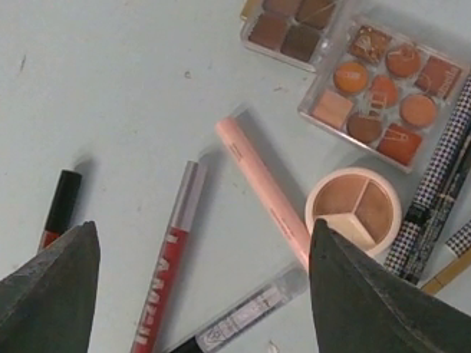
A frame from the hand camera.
Going by the picture, should the round compact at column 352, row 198 be shifted right or left to make it less off-centre? Answer: left
If the gripper were lined up over the round compact but meant to reach the red gloss tube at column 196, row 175, which way should it shift in the image, right or left? Answer: left
